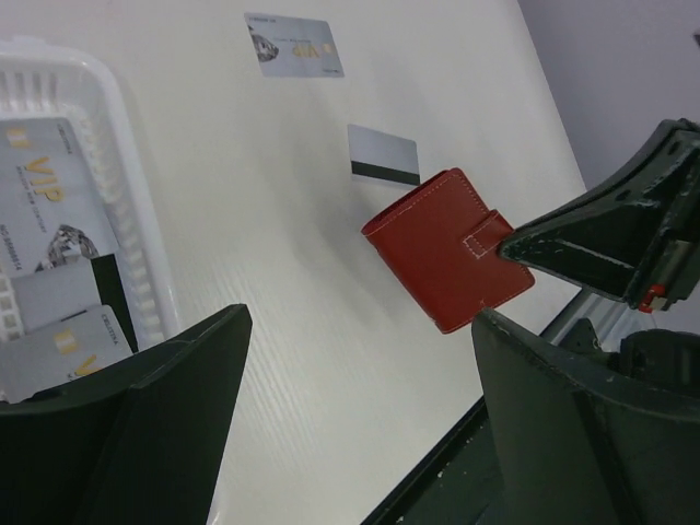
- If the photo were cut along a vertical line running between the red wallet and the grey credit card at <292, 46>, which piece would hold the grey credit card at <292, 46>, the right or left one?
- Left.
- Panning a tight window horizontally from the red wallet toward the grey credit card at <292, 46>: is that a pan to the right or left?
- Left.
